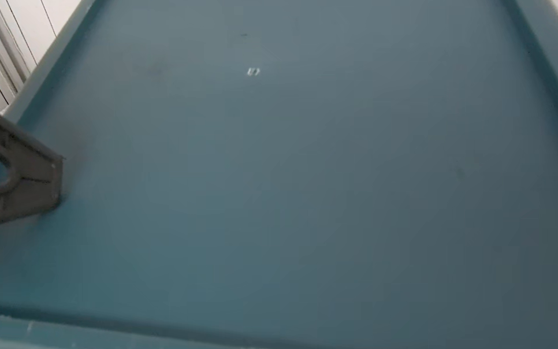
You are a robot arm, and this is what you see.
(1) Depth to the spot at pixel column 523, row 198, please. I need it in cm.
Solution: It's roughly 10.6 cm from the lens.
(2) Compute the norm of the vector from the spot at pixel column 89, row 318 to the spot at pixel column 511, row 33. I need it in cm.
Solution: Straight line: 15.3 cm.
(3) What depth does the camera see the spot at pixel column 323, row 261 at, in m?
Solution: Maybe 0.095 m.
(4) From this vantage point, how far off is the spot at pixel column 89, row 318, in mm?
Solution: Looks like 82 mm.
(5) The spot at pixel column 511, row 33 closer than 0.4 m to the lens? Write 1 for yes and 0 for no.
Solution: 1
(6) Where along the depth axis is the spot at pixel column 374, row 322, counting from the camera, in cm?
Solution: The spot at pixel column 374, row 322 sits about 8.5 cm away.
